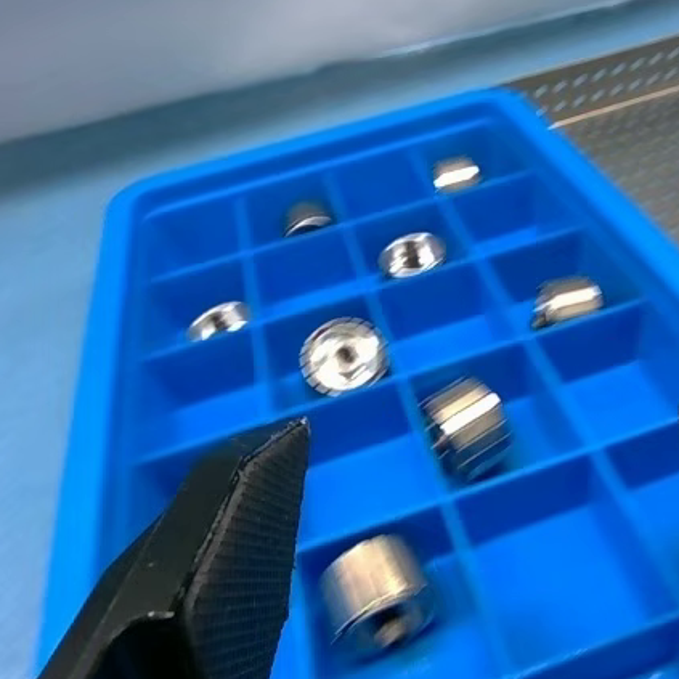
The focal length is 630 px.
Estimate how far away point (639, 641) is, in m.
0.17
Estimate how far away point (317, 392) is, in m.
0.27
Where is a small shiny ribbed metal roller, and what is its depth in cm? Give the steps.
Location: (378, 596)
Opposite edges: (358, 542), (393, 647)
Size in the image = sqrt((393 - 358)^2 + (647 - 542)^2) = 111 px
Actual size: about 3.4 cm
Depth = focal length * actual size / size in the image = 630 * 3.4 / 111 = 19.3 cm
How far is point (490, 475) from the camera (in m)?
0.24
